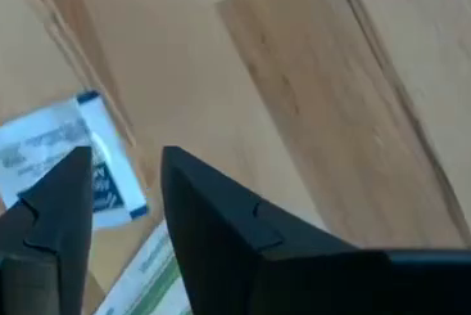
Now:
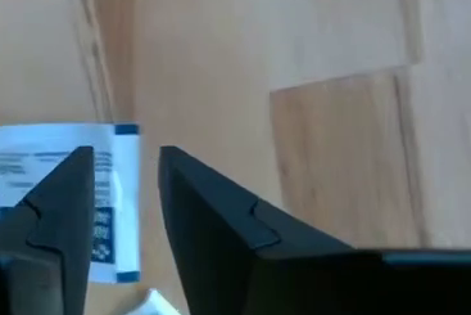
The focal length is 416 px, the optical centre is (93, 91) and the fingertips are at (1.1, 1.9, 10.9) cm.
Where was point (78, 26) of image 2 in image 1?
[35, 4]
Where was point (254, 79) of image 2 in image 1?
out of view
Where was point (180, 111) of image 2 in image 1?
[145, 48]
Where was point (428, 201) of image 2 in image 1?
[393, 56]
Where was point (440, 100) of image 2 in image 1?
out of view
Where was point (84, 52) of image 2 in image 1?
[46, 24]
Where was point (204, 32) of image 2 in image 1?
out of view
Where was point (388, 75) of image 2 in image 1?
out of view
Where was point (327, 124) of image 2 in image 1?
[277, 15]
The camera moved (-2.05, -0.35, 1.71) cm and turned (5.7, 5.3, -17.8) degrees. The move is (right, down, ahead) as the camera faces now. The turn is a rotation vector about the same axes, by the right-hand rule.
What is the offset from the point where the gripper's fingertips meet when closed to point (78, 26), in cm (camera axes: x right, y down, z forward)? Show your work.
Match in image 1: (35, 4)
Lens distortion: small
With the camera's turn undone = (35, 4) rotated by (-5.7, -5.3, 17.8) degrees = (20, 26)
Parallax in x = 20 - 78 = -58 px
Pixels from centre = 20 - 93 = -73 px
Depth = (focal length * move right - pixels from centre * move ahead) / parallax = (416 * (-2.05) - (-73) * 1.71) / (-58) = (-852.8 - (-124.83)) / (-58) = -727.97 / (-58) = 12.6 cm
Right of the camera = (x - centre x) * depth / focal length = (78 - 93) * 12.6 / 416 = -0.5 cm
Down from the camera = (y - centre y) * depth / focal length = (26 - 91) * 12.6 / 416 = -2.0 cm
Offset = (right, down, depth) - fingertips = (-0.5, -2.0, 12.6) - (1.1, 1.9, 10.9) = (-1.6, -3.9, 1.7) cm
Would closing now pinch that exact spot? no
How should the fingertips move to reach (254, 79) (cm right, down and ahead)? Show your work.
Match in image 1: out of view, so can't triangulate
Estimated depth: about 12.4 cm
Right of the camera = (x - centre x) * depth / focal length = (254 - 93) * 12.4 / 416 = 4.8 cm
Down from the camera = (y - centre y) * depth / focal length = (79 - 91) * 12.4 / 416 = -0.4 cm
Offset = (right, down, depth) - fingertips = (4.8, -0.4, 12.4) - (1.1, 1.9, 10.9) = (3.7, -2.3, 1.5) cm
Would closing now pinch that exact spot? no
